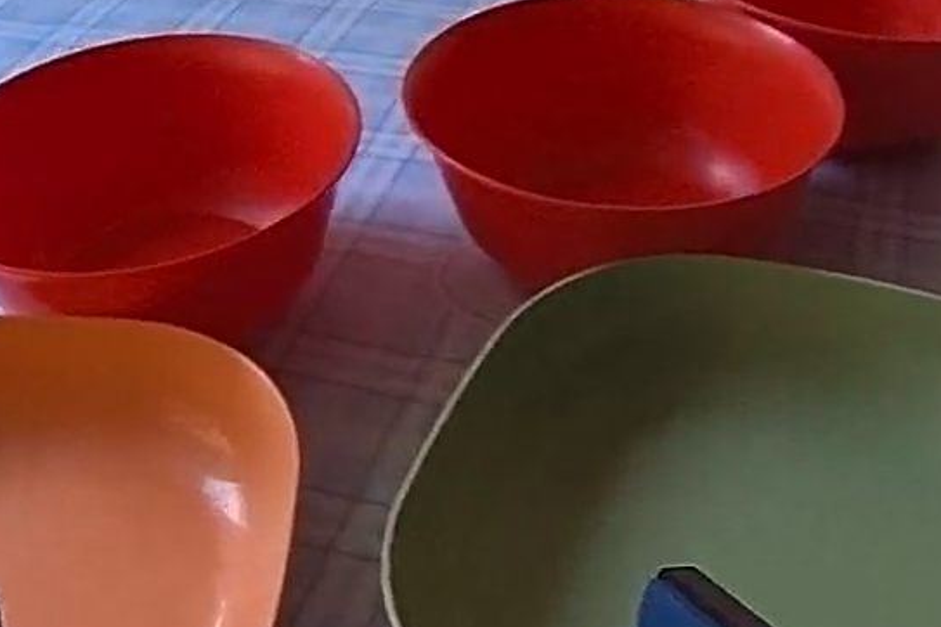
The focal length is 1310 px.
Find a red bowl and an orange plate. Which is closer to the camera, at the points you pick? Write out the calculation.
Red bowl: at (597, 125), depth ≈ 38.8 cm
Orange plate: at (104, 468), depth ≈ 29.9 cm
Compare the depths: 29.9 < 38.8
Closer to the camera: orange plate
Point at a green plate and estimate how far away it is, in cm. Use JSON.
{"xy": [876, 461], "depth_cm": 28.2}
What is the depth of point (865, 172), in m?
0.389
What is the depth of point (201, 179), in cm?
38.7
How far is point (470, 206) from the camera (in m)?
0.330
